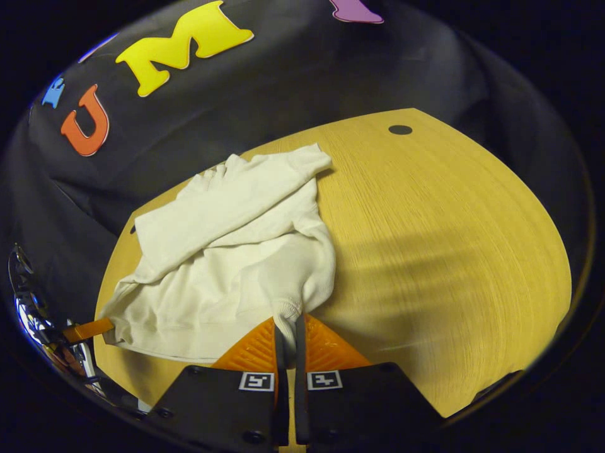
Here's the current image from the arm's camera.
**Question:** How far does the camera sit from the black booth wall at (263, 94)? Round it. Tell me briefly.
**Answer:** Roughly 42 cm from the viewpoint.

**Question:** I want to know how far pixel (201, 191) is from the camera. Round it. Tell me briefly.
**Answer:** About 43 cm from the camera.

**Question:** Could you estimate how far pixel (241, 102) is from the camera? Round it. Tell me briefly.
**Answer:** Roughly 42 cm from the viewpoint.

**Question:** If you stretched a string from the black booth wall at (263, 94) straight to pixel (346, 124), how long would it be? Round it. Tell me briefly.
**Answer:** About 24 cm, straight-line.

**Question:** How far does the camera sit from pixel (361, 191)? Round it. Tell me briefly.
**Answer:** Depth: 30 cm.

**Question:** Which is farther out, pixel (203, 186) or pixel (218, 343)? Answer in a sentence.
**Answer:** Pixel (203, 186) sits farther back.

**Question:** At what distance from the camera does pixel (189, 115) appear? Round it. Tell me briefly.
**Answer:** Approximately 42 cm.

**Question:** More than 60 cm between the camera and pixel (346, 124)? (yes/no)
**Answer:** no

